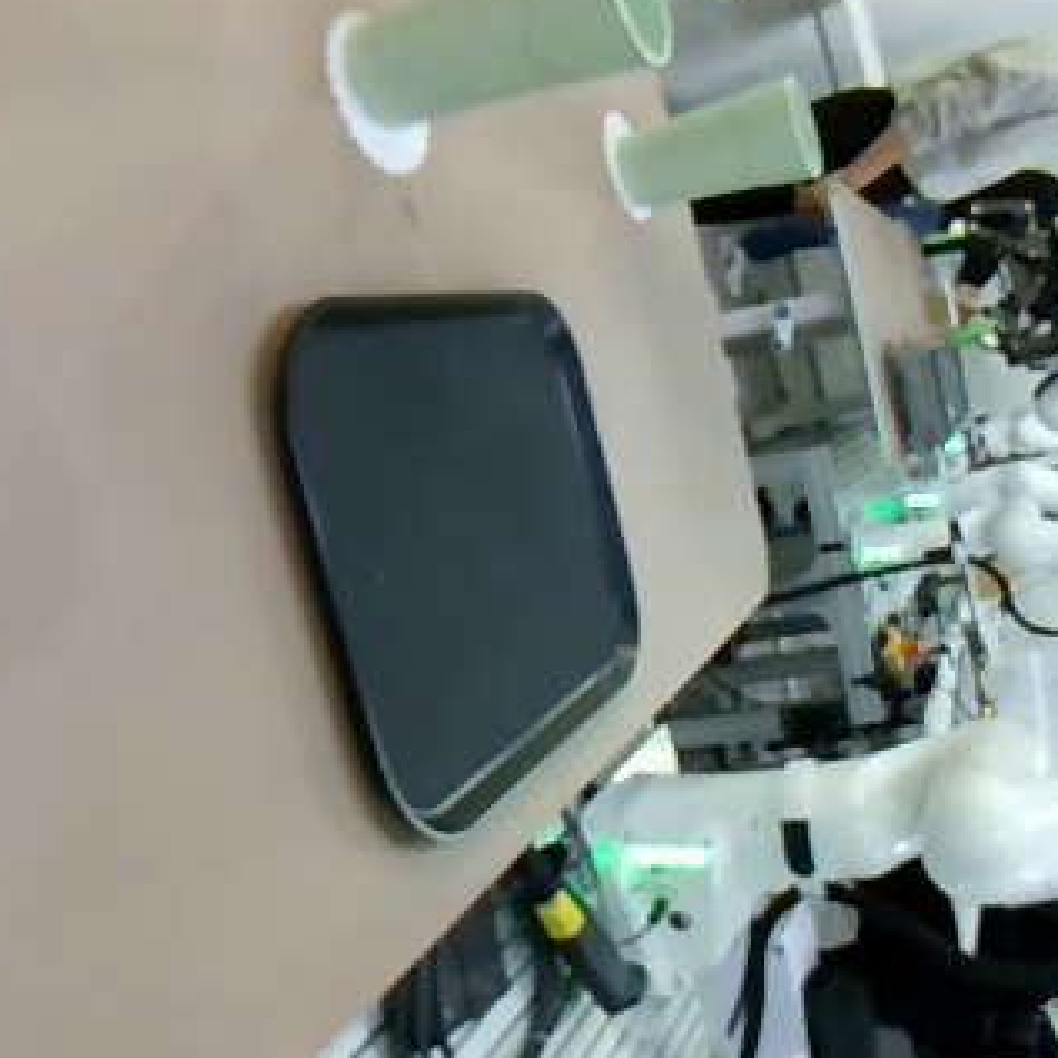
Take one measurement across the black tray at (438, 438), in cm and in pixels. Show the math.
True size ≈ 26.1 cm
Edges: (405, 299), (520, 776)
Apparent size = √((520 − 405)² + (776 − 299)²) = 491 px
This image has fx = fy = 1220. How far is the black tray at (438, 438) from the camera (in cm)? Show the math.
Distance = focal length × true size ÷ apparent size = 1220 × 26.1 ÷ 491 = 64.9 cm
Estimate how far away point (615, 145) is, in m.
0.993
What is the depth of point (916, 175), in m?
2.405
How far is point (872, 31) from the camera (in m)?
3.699
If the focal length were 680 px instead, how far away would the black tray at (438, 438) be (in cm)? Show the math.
Distance = focal length × true size ÷ apparent size = 680 × 26.1 ÷ 491 = 36.1 cm
